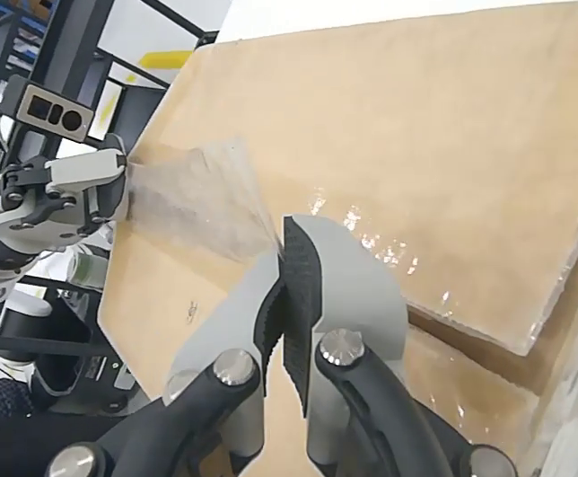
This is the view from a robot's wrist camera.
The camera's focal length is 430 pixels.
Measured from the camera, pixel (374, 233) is 0.166 meters away.
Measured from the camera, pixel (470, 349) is 0.137 meters away.
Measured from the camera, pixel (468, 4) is 0.358 meters away.
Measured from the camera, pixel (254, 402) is 0.082 meters away.
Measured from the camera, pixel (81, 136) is 0.379 meters away.
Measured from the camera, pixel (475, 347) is 0.136 meters away.
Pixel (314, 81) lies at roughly 0.224 meters from the camera.
